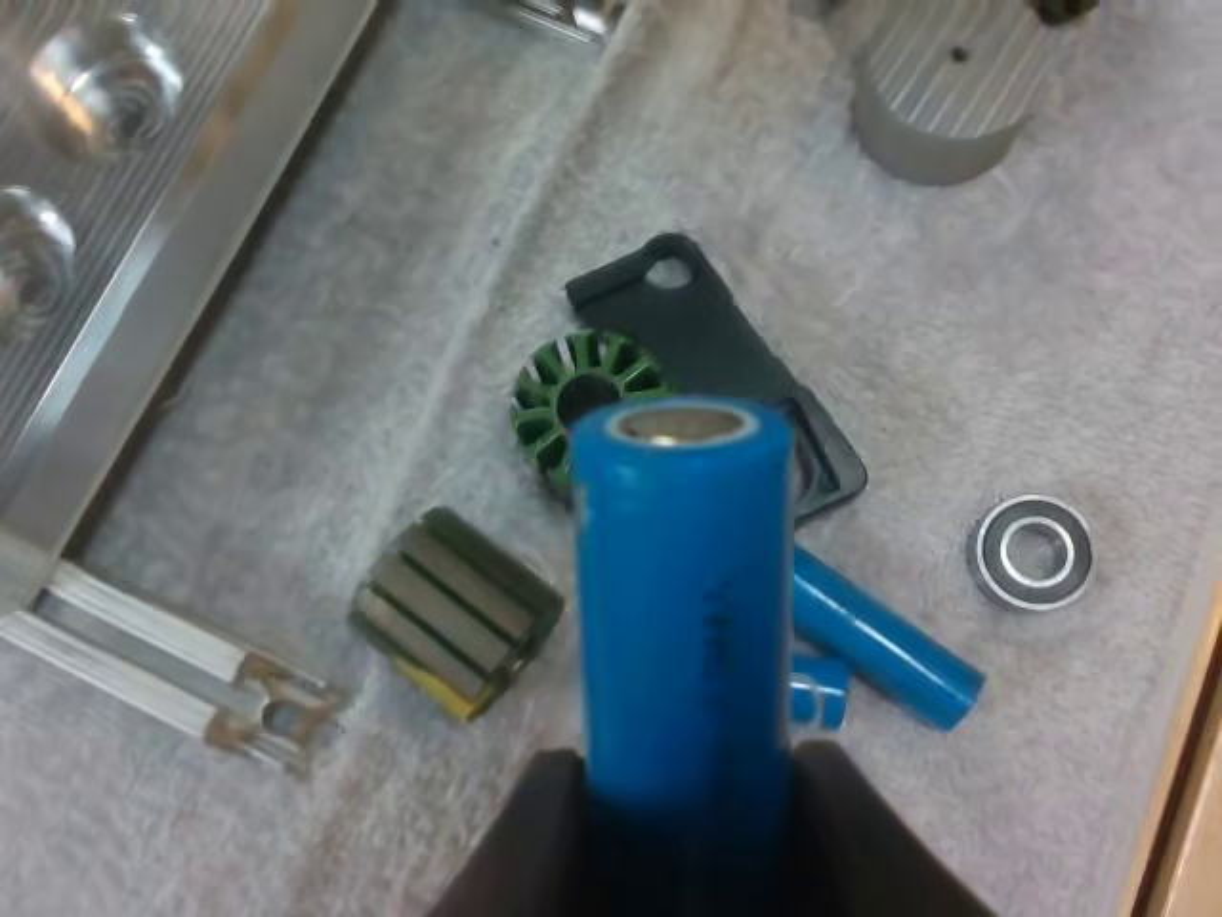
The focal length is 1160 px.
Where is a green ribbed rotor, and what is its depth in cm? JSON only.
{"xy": [583, 371], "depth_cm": 29.4}
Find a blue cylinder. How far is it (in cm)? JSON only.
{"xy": [684, 516], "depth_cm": 7.7}
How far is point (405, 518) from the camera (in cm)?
32.7
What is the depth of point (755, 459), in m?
0.077
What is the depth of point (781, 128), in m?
0.347
